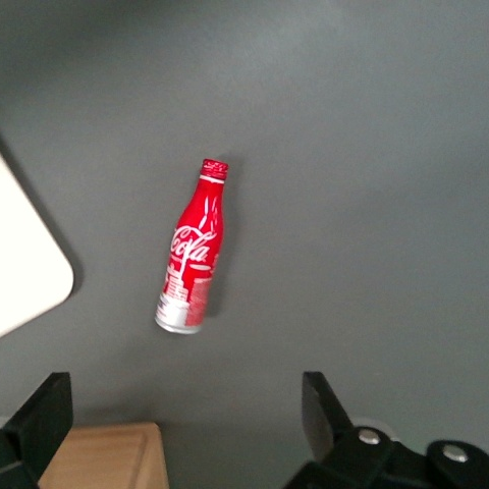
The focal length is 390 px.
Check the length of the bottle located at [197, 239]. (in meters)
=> ~0.19m
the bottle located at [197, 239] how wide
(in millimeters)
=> ~49mm
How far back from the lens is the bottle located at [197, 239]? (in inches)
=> ~16in
